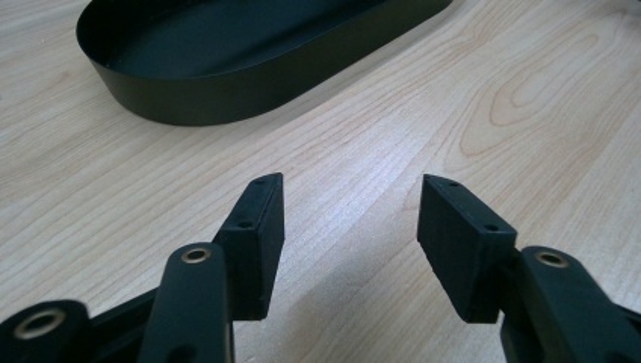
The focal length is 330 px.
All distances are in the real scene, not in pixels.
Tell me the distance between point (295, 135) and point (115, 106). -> 4.4 inches or so.
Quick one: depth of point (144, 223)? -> That's 5.7 inches.
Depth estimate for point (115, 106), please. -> I'd say 7.6 inches.
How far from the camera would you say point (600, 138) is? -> It's 6.5 inches away.
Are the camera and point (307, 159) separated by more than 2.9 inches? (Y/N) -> Y
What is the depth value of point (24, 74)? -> The camera is 8.4 inches from point (24, 74).
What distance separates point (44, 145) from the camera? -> It's about 6.9 inches away.
